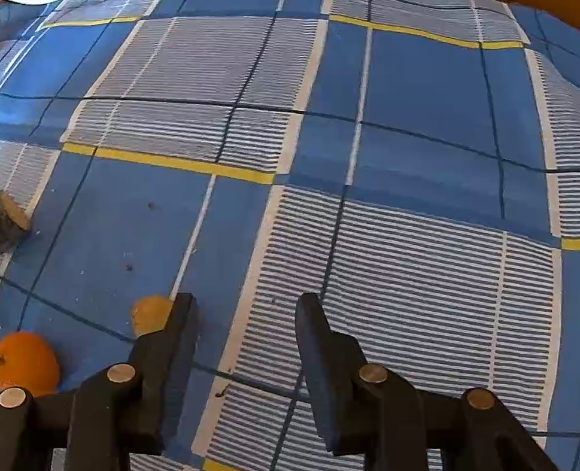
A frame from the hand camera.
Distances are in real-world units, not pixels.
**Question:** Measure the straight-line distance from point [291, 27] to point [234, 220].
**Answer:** Roughly 167 mm.

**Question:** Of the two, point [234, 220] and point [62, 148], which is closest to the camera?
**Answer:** Point [234, 220].

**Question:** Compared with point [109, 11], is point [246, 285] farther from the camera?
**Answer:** No.

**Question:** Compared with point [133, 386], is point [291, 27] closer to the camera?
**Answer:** No.

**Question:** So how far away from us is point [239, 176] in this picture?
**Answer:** Roughly 209 mm.

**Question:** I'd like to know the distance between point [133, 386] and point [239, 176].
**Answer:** Roughly 153 mm.

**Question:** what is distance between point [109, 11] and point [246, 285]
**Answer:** Roughly 329 mm.

